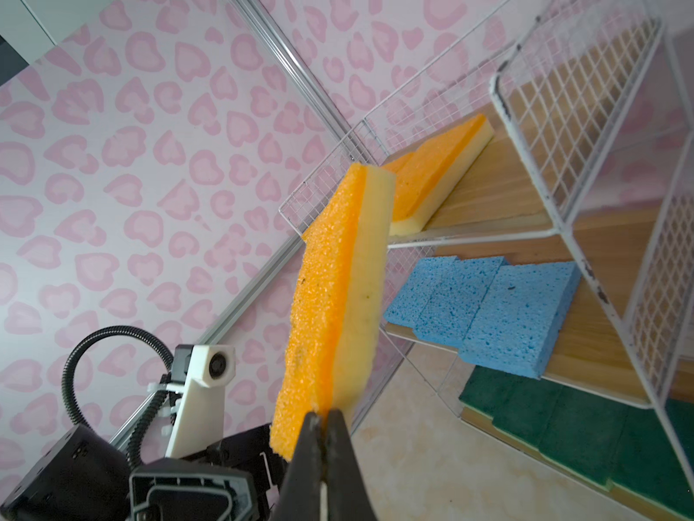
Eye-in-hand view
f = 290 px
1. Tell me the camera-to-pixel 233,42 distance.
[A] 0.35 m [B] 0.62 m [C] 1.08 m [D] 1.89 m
[B] 0.62 m
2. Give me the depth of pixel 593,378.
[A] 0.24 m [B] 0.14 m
[A] 0.24 m
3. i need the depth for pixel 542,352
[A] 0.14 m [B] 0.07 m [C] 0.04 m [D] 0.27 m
[D] 0.27 m
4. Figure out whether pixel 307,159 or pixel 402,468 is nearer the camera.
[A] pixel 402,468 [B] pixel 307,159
[A] pixel 402,468
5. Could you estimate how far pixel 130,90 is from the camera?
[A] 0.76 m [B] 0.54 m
[B] 0.54 m
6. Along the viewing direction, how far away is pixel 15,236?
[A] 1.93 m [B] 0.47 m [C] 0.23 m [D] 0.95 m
[B] 0.47 m
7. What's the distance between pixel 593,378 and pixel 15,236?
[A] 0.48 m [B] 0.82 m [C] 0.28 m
[B] 0.82 m
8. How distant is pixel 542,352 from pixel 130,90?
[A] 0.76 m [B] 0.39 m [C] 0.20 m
[A] 0.76 m
